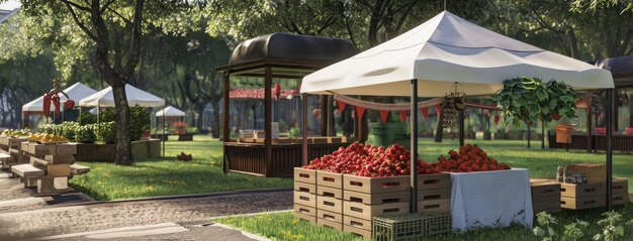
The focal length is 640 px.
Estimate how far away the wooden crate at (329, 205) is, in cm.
878.9
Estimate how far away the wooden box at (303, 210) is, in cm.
939.8
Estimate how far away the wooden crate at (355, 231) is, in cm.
818.0
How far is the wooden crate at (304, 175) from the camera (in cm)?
935.2
